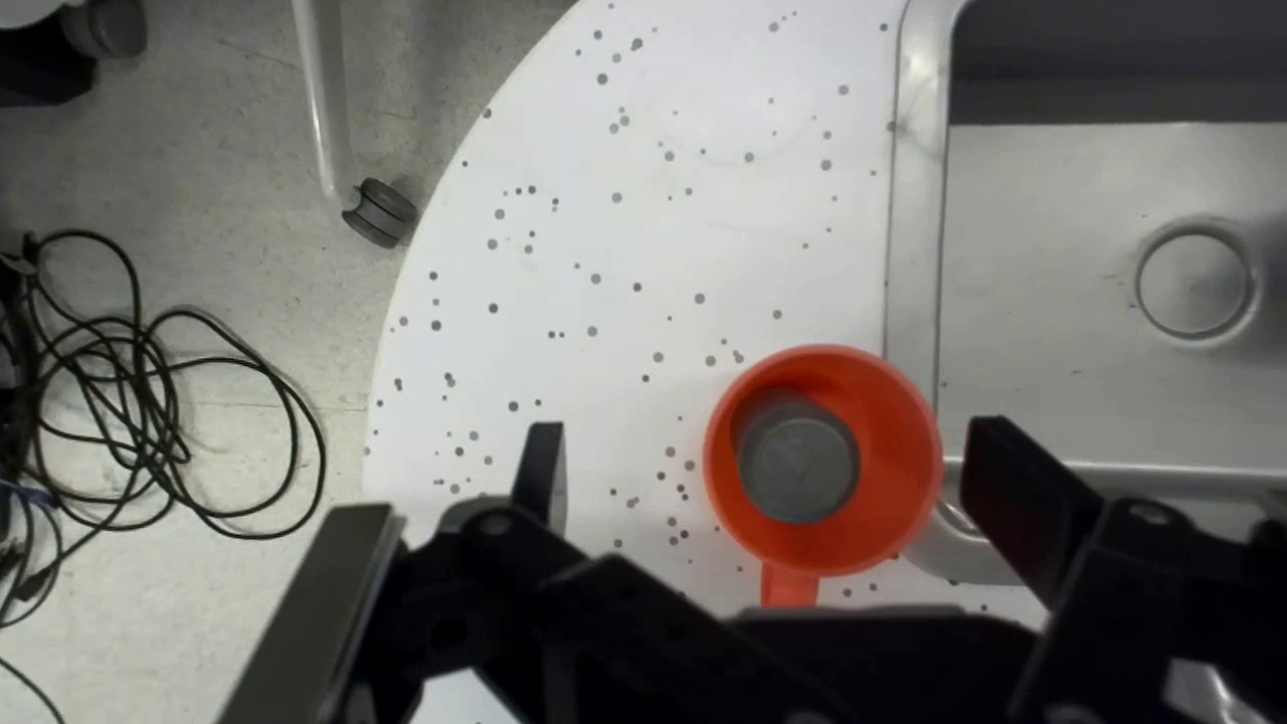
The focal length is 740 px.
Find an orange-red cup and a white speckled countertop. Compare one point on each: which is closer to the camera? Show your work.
Orange-red cup: pixel (900, 473), depth ≈ 19.0 cm
White speckled countertop: pixel (562, 261), depth ≈ 23.1 cm
Compare the depths: 19.0 < 23.1
Closer: orange-red cup
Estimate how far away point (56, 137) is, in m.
0.874
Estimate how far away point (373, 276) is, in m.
0.839
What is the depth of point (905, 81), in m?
0.216
